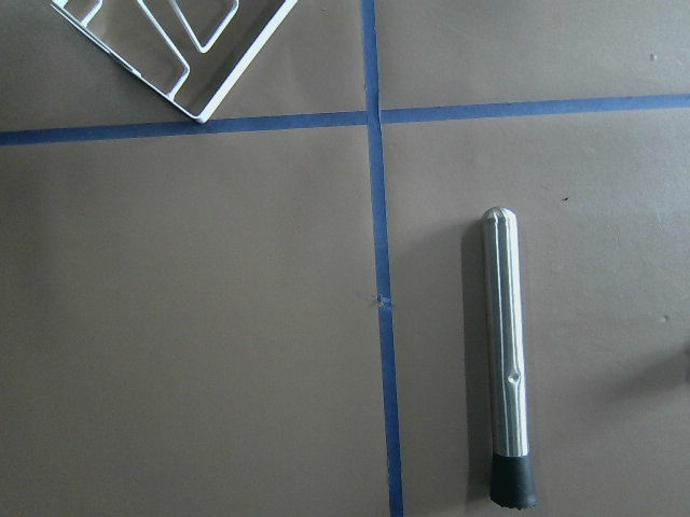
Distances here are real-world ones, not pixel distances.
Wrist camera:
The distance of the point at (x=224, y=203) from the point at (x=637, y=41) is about 32.2 cm.
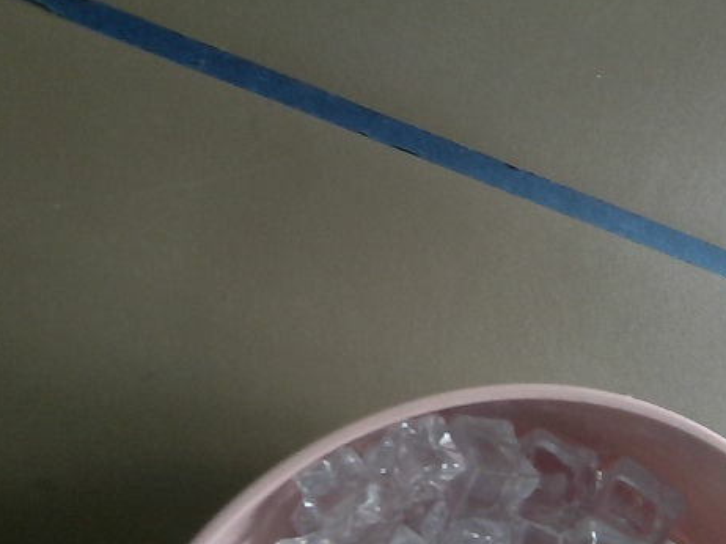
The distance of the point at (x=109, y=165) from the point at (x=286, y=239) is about 6.5 cm.
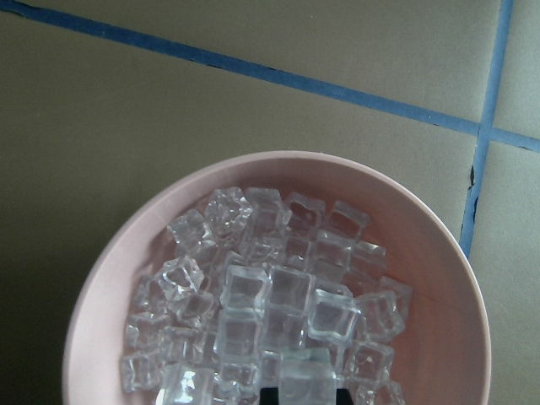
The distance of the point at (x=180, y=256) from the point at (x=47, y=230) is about 10.3 cm.
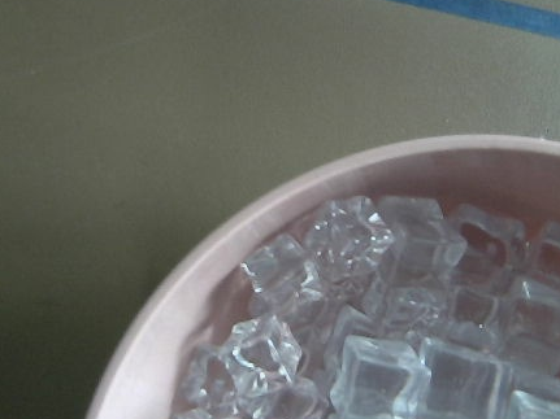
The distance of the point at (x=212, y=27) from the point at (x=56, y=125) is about 7.5 cm.
